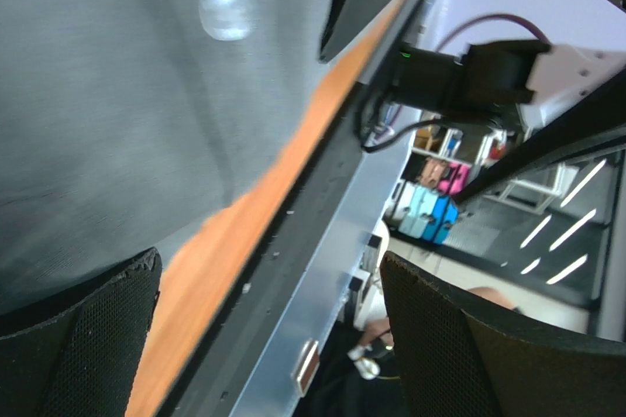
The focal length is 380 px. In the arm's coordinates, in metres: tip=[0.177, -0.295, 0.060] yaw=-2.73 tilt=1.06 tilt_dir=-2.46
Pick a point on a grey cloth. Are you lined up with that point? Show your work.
Grey cloth: pixel (92, 122)
Spot straight below the gripper: (173, 218)
Error right in the image ≈ -0.029 m
Error up in the image ≈ 0.057 m
Image right, in the arm's axes = (cos(yaw), sin(yaw)) = (cos(-2.73), sin(-2.73)) = (-0.916, -0.400)
Image up, in the arm's axes = (-sin(yaw), cos(yaw)) = (0.400, -0.916)
Move = error right × image right + error up × image up = -0.029 × (-0.916, -0.400) + 0.057 × (0.400, -0.916) = (0.049, -0.041) m
New position = tip + move = (0.177, -0.295) + (0.049, -0.041) = (0.226, -0.336) m
Length of the move = √(0.049² + (-0.041)²) = 0.064 m
Lined up (within 0.02 m)? 0.064 ≥ 0.02, so no
